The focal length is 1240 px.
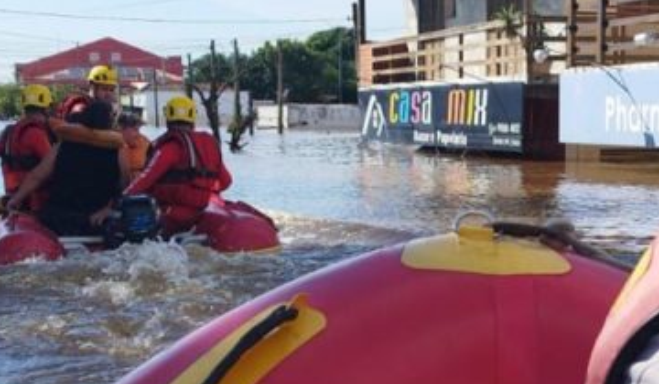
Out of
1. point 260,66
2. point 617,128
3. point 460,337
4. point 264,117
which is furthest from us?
point 260,66

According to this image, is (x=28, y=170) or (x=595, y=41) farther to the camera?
(x=595, y=41)

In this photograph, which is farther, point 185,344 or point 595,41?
point 595,41

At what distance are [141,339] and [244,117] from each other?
24596 millimetres

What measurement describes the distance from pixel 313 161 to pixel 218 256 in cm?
1256

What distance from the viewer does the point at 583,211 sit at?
11.2 meters

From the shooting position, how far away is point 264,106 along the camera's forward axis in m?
49.3

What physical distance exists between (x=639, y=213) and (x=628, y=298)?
9859mm

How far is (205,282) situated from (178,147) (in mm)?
1277

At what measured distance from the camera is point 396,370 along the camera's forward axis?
1.91 metres

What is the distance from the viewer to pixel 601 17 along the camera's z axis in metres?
15.7

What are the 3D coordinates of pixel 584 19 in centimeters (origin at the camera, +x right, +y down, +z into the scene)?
(371, -251, 1789)

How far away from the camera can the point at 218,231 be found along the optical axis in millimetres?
8664

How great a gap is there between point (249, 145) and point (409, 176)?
45.3 ft

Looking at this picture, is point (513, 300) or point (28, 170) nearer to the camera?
point (513, 300)

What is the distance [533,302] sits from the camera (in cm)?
205

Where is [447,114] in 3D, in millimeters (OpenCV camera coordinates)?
(1996, -1315, 20971)

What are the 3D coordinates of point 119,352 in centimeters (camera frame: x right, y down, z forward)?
(-99, 76, 596)

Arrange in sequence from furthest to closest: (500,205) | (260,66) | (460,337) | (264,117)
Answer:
1. (260,66)
2. (264,117)
3. (500,205)
4. (460,337)

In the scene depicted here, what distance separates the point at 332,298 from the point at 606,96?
13.8 meters

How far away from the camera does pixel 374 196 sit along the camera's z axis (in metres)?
13.6

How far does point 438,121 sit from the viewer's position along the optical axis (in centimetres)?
2137

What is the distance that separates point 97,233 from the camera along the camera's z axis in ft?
28.8
